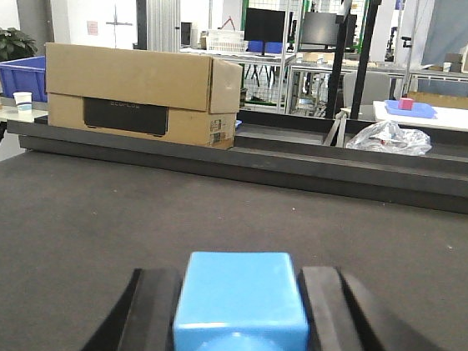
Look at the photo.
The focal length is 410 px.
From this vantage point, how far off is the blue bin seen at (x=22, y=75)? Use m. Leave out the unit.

1.65

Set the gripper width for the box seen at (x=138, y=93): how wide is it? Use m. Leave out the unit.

0.21

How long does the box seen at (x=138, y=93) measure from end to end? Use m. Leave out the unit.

0.50

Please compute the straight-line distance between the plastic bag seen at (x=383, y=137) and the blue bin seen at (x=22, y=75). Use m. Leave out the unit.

1.42

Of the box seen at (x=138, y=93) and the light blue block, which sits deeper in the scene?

box

